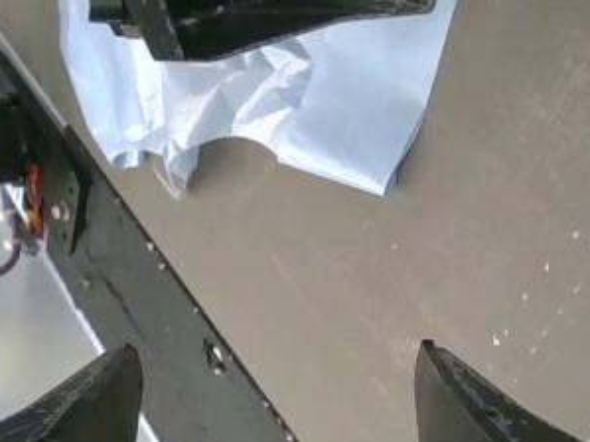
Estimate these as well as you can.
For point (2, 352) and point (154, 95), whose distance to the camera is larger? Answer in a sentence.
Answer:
Point (2, 352), it's more distant.
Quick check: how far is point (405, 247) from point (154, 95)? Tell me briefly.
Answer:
Approximately 0.167 m.
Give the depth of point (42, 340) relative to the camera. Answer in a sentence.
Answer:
I'd say 0.647 m.
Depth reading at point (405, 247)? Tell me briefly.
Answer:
0.296 m from the camera.
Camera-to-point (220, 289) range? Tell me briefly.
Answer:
0.411 m.
